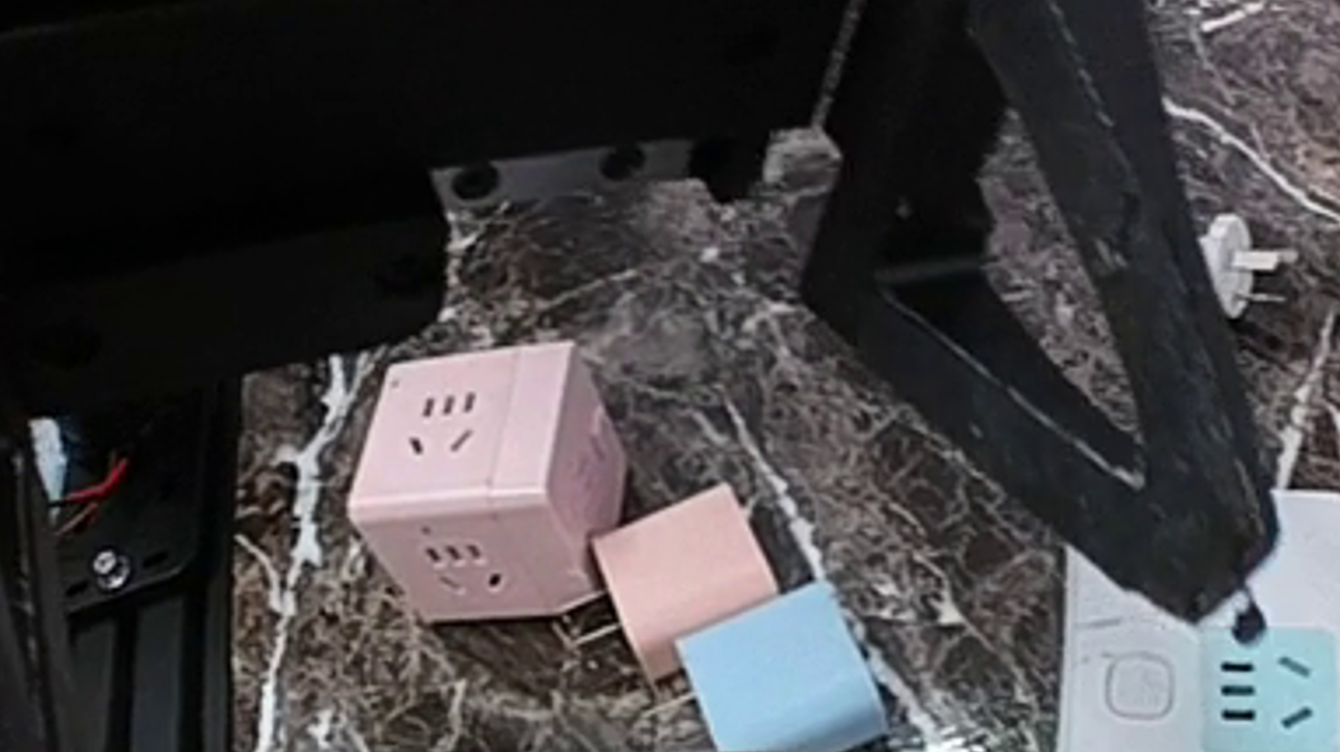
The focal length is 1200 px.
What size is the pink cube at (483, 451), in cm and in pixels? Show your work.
Actual span ≈ 7.7 cm
Edge pixels: (472, 353), (502, 617)
Apparent span = √((502 − 472)² + (617 − 353)²) = 266 px
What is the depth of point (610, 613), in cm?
35.1
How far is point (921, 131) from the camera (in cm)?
12.8
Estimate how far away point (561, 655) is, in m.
0.347
